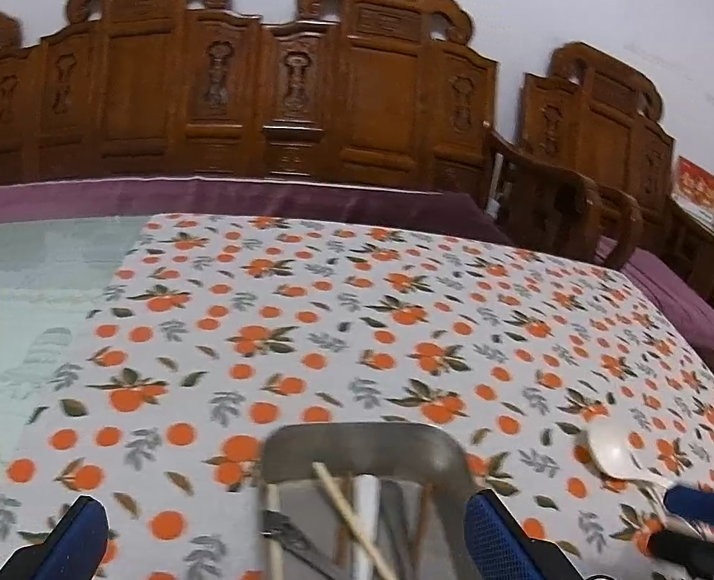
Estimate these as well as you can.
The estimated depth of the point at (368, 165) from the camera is 126.3 centimeters.
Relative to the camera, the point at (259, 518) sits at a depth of 23.3 centimeters.
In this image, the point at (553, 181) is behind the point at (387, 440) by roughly 67.1 centimeters.
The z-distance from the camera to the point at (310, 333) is 41.5 centimeters.
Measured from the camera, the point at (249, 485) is 25.8 centimeters away.
